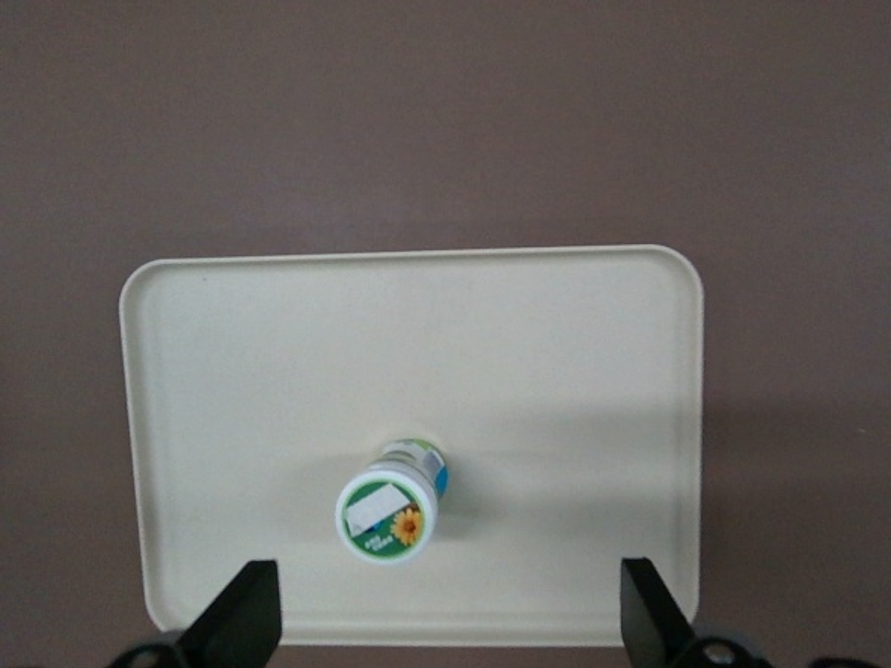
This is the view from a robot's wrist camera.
gap between jaw tips and the tray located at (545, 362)?
[A] 11 cm
[B] 23 cm
Answer: B
